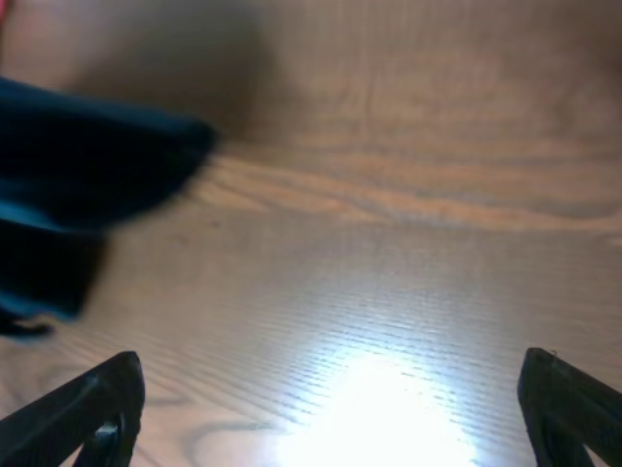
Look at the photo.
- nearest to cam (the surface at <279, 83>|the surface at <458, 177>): The surface at <458, 177>.
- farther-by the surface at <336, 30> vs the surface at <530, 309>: 68mm.
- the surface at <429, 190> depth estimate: 302mm.
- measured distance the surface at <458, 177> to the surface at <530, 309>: 101mm.
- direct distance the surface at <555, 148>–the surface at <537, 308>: 105mm.
